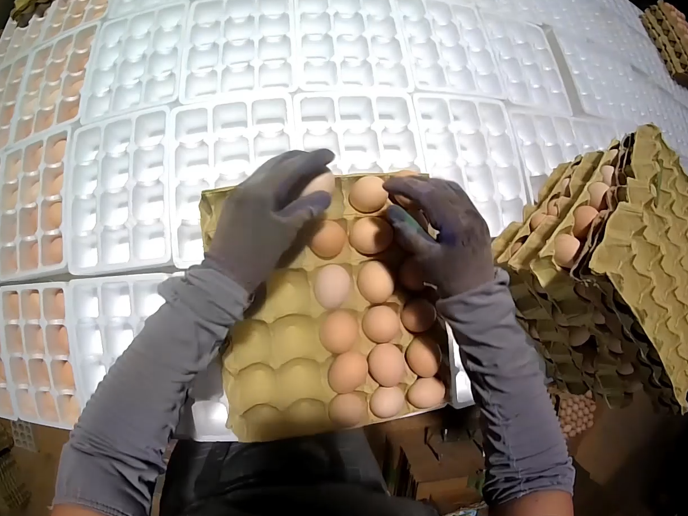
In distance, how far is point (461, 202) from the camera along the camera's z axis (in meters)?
0.284

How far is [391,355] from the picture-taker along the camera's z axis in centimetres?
37.6

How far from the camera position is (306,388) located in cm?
37.2

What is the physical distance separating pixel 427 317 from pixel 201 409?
36.4cm

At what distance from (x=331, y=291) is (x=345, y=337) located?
5.2 centimetres

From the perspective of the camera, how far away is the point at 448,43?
1.714 feet

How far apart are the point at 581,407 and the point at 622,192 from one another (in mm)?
1544

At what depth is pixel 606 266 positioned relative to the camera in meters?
0.270

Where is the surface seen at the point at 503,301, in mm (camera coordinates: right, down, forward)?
(145, 38, 288)

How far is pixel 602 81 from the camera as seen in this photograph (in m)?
0.591

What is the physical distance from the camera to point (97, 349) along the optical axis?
1.374 feet

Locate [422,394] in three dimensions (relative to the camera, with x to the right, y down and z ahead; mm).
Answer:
(95, 161, 380)

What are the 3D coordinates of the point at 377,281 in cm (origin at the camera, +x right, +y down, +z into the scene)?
(3.7, 2.5, 37.7)

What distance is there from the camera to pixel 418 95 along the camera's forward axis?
50.0 cm

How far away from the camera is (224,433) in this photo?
0.423m
